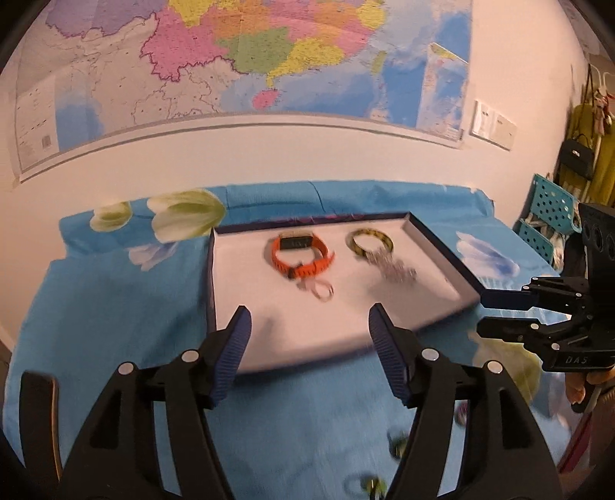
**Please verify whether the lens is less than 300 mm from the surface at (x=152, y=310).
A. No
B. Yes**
B

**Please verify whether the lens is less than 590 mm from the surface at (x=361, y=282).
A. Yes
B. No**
A

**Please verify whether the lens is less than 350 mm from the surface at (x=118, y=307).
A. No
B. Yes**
B

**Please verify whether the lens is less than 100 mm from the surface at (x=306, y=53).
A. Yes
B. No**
B

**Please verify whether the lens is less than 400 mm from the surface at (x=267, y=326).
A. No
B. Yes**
B

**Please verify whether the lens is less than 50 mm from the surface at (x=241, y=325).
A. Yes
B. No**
B

